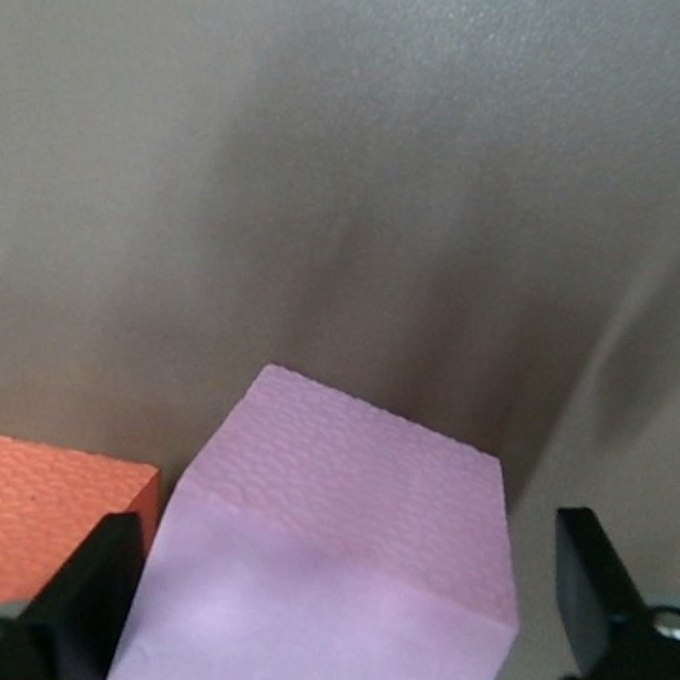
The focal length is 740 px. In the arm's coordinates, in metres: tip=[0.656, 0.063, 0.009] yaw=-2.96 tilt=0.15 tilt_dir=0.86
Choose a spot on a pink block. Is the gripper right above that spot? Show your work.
Pink block: pixel (330, 569)
Where the gripper would land: (352, 521)
Error right in the image ≈ 0.005 m (measured parallel to the ground, though from here the point appears left of the landing spot)
Error up in the image ≈ 0.020 m (measured parallel to the ground, though from here the point appears below the landing spot)
Image right, in the arm's axes = (cos(yaw), sin(yaw)) = (cos(-2.96), sin(-2.96)) = (-0.984, -0.181)
Image up, in the arm's axes = (-sin(yaw), cos(yaw)) = (0.181, -0.984)
Move = error right · image right + error up · image up = 0.005 · (-0.984, -0.181) + 0.020 · (0.181, -0.984) = (-0.001, -0.021) m
Target = tip + move = (0.656, 0.063) + (-0.001, -0.021) = (0.655, 0.042) m
Distance to move = √((-0.001)² + (-0.021)²) = 0.021 m
Lined up (within 0.02 m)? 0.021 ≥ 0.02, so no
